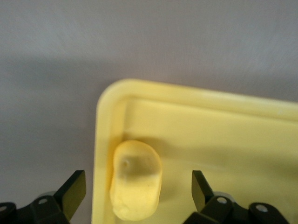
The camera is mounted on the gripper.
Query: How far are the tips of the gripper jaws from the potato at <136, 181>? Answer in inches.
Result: 1.3 in
